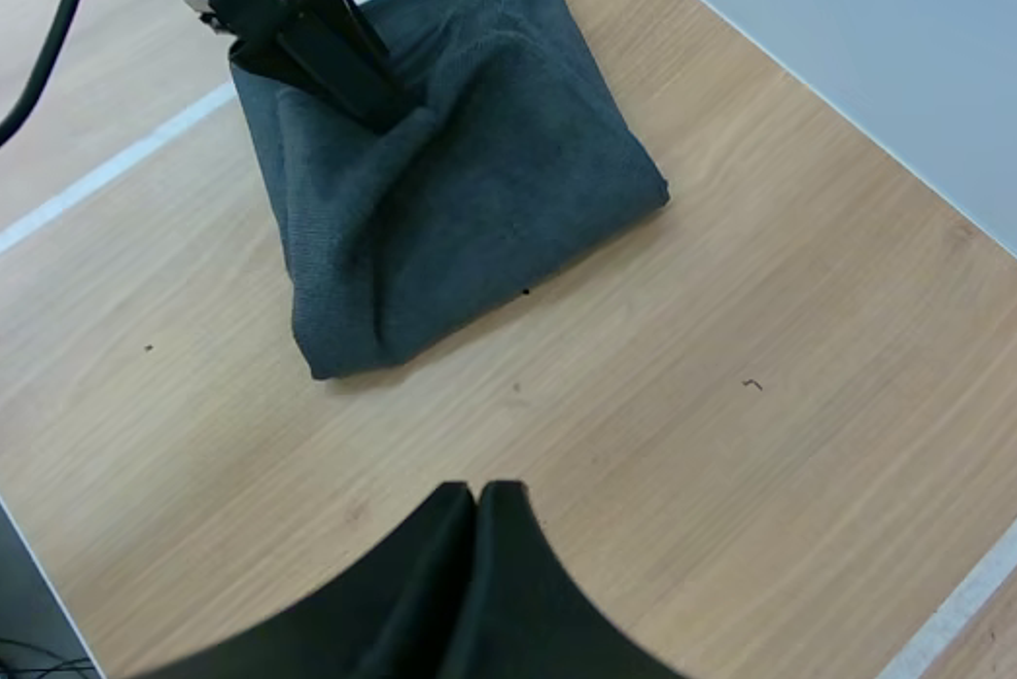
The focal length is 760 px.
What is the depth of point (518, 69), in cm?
39.9
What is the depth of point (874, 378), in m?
0.360
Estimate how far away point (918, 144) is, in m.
0.405
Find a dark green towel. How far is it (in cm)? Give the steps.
Position in the image: (415, 228)
Edge pixels: (281, 232), (598, 70)
Size in the image = √((598 - 281)² + (232 - 70)²) = 356 px
Real size ≈ 18.9 cm
Depth = focal length · real size / size in the image = 760 · 18.9 / 356 = 40.3 cm
